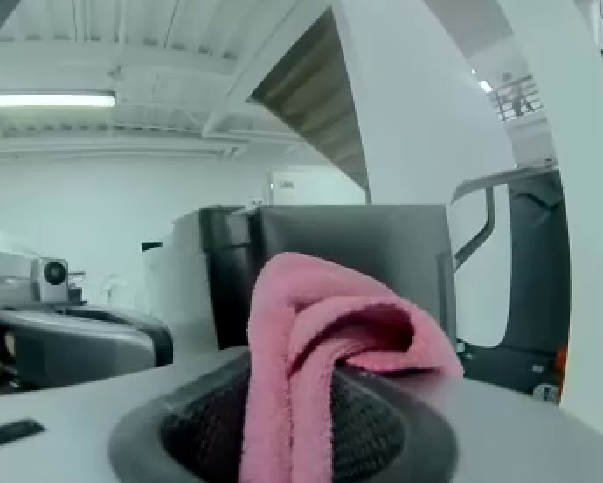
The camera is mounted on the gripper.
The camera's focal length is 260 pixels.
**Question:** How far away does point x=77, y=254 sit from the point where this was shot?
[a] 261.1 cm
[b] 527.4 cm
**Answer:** [a] 261.1 cm

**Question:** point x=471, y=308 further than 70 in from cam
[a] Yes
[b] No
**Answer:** [b] No

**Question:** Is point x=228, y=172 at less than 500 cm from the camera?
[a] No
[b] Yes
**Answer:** [b] Yes

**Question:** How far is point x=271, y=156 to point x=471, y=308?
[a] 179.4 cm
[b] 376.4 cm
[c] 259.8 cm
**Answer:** [b] 376.4 cm

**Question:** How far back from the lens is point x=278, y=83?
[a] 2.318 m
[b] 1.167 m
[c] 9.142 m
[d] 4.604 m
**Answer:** [a] 2.318 m

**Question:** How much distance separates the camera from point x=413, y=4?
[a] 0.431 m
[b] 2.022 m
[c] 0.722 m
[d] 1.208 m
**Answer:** [b] 2.022 m

